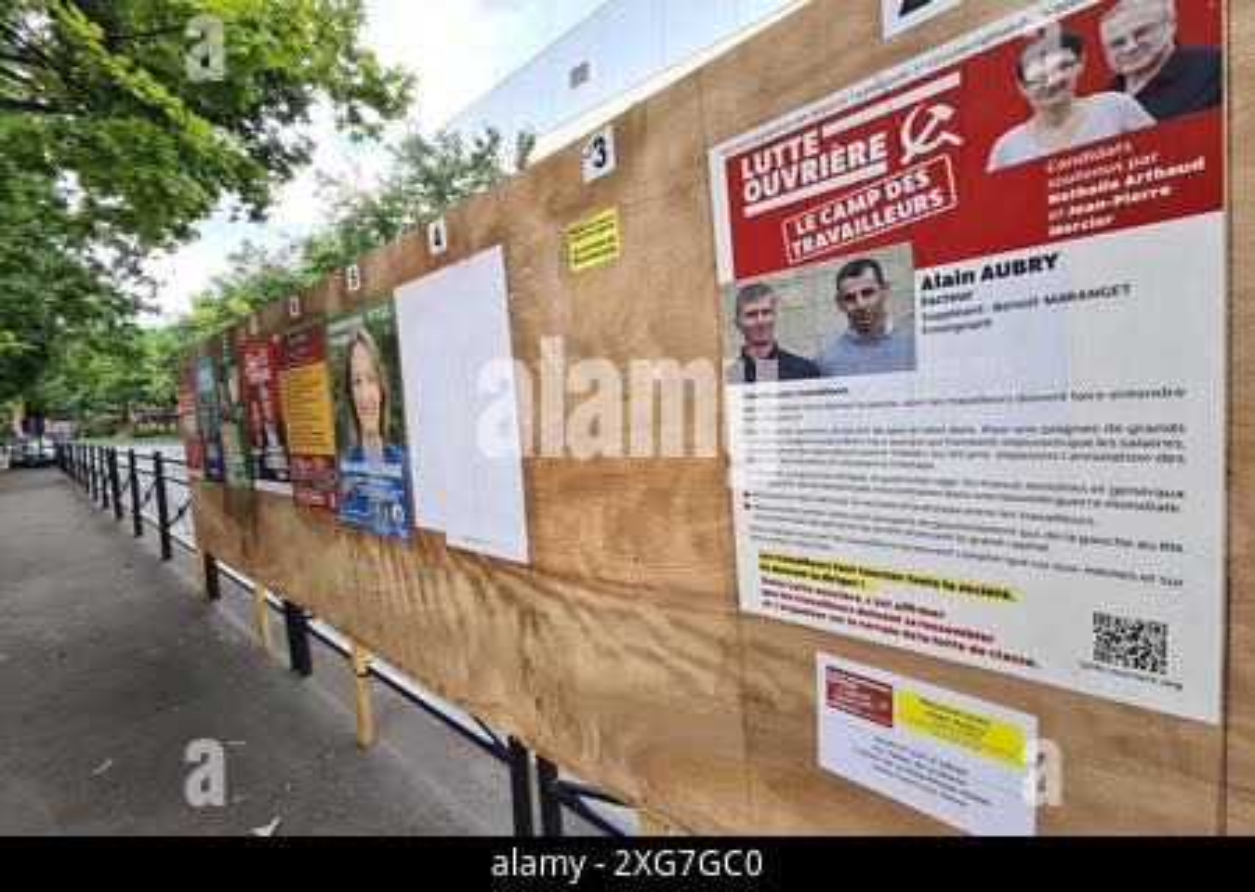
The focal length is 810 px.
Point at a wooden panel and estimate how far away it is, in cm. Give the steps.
Location: (592, 525)
Endpoints: (559, 759), (575, 151)
Span in pixels = sqrt((575 - 559)^2 + (759 - 151)^2) = 608 px
Actual span: about 151.4 cm
Depth = focal length * actual span / span in pixels = 810 * 151.4 / 608 = 201.7 cm
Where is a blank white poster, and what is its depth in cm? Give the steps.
Location: (464, 408)
Endpoints: (450, 268), (478, 553)
Span in pixels = sqrt((478 - 450)^2 + (553 - 268)^2) = 286 px
Actual span: about 84.1 cm
Depth = focal length * actual span / span in pixels = 810 * 84.1 / 286 = 238.2 cm
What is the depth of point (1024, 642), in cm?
139.7
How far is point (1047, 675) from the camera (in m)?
1.382
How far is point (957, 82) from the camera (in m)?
1.368
